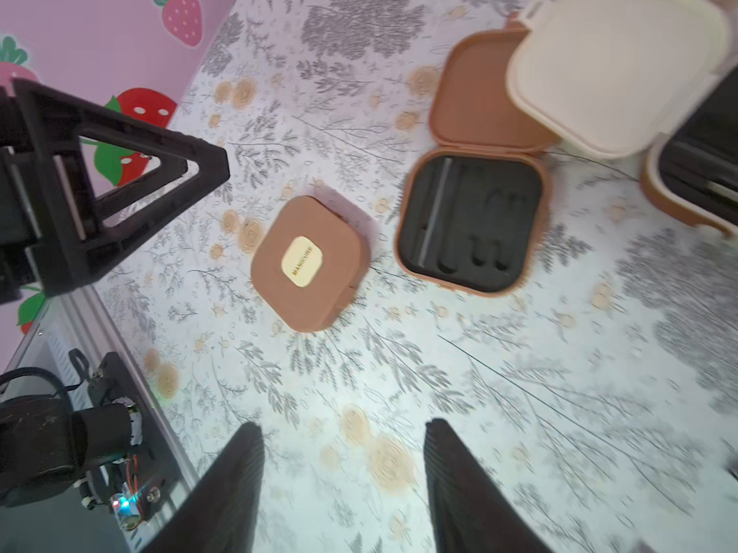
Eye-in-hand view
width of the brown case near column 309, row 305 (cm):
11.0
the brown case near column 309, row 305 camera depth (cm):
30.6
